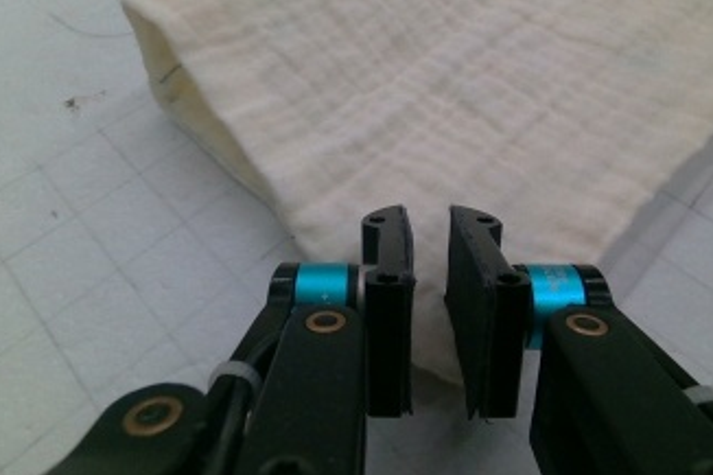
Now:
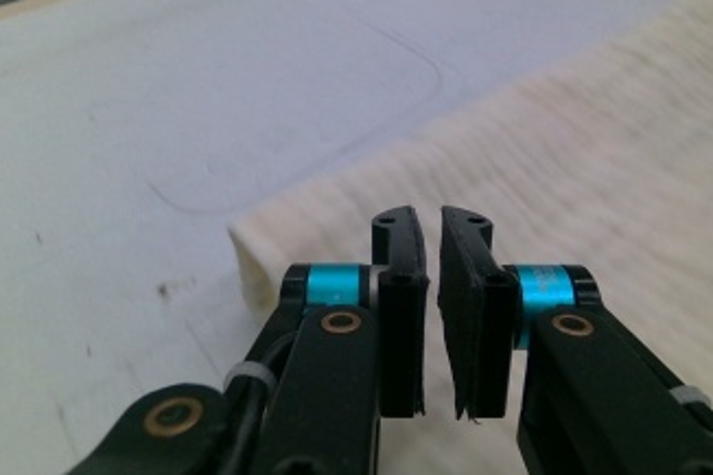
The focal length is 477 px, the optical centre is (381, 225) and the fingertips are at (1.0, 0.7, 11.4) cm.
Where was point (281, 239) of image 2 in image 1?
[175, 6]
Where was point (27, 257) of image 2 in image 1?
out of view
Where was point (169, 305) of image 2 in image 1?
[79, 115]
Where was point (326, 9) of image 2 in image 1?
out of view
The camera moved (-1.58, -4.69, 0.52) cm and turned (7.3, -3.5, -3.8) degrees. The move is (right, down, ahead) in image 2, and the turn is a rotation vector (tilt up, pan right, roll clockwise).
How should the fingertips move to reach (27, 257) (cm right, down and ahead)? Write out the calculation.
Same point in image 1: out of view, so can't triangulate
Depth ≈ 16.6 cm
Right of the camera ≈ -12.5 cm
Down from the camera ≈ 1.1 cm
Offset = (right, down, depth) − fingertips = (-12.5, 1.1, 16.6) − (1.0, 0.7, 11.4) = (-13.5, 0.4, 5.2) cm
Would closing now pinch that exact spot? no
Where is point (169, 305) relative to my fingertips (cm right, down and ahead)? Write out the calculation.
Same point in image 1: (79, 115)
Lens distortion: small
Corrected for the turn = (79, 115) rotated by (-7.3, 3.5, 3.8) degrees = (130, 163)
Disparity in y = 163 − 305 = -142 px
Pixels from centre = 163 − 225 = -62 px
Depth = (focal length × move down − pixels from centre × move ahead) / disparity = (477 × (-4.69) − (-62) × 0.52) / (-142) = (-2237.13 − (-32.24)) / (-142) = -2204.89 / (-142) = 15.5 cm
Right of the camera = (x − centre x) × depth / focal length = (169 − 381) × 15.5 / 477 = -6.9 cm
Down from the camera = (y − centre y) × depth / focal length = (305 − 225) × 15.5 / 477 = 2.6 cm
Offset = (right, down, depth) − fingertips = (-6.9, 2.6, 15.5) − (1.0, 0.7, 11.4) = (-7.9, 1.9, 4.1) cm
Would closing now pinch that exact spot? no
